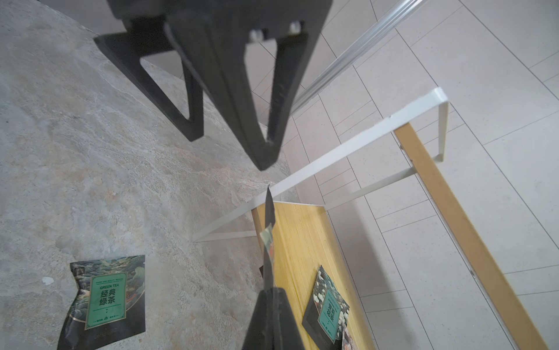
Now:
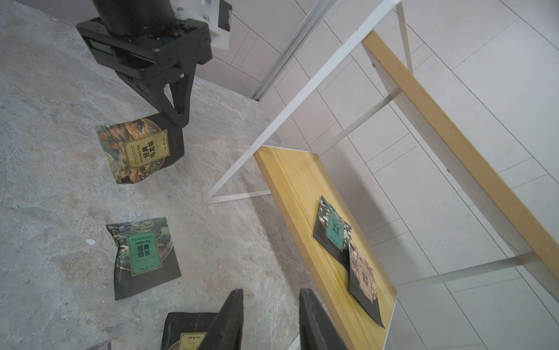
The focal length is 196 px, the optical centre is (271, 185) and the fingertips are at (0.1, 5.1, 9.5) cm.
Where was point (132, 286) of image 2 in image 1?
[80, 343]
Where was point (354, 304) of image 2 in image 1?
out of view
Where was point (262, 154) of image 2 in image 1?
[261, 211]
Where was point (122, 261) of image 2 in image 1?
[77, 310]
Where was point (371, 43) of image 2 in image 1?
[404, 136]
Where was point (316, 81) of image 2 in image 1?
[343, 151]
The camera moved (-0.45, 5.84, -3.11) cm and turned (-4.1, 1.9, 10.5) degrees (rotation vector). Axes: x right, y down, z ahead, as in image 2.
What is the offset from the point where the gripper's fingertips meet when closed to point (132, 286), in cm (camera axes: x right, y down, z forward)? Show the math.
In image 1: (80, 343)
Lens distortion: small
With the camera's turn undone = (80, 343) rotated by (4.1, -1.9, -10.5) degrees = (109, 356)
Disparity in y = 356 - 286 = 70 px
Pixels from centre = 356 - 185 = 171 px
Depth = (focal length × move down - pixels from centre × move ahead) / disparity = (196 × 5.84 - 171 × (-3.11)) / 70 = (1144.64 - (-531.81)) / 70 = 1676.45 / 70 = 23.9 cm
Right of the camera ≈ -17.0 cm
Down from the camera ≈ 11.5 cm
Offset = (right, down, depth) - fingertips = (-17.0, 11.5, 23.9) - (0.1, 5.1, 9.5) = (-17.1, 6.4, 14.4) cm
Is that point where the fingertips would close? no
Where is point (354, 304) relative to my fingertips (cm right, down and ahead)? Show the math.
In image 1: out of view, so can't triangulate
Estimated depth ≈ 24.9 cm
Right of the camera ≈ 10.7 cm
Down from the camera ≈ 14.1 cm
Offset = (right, down, depth) - fingertips = (10.7, 14.1, 24.9) - (0.1, 5.1, 9.5) = (10.6, 9.0, 15.4) cm
Is that point where the fingertips would close? no
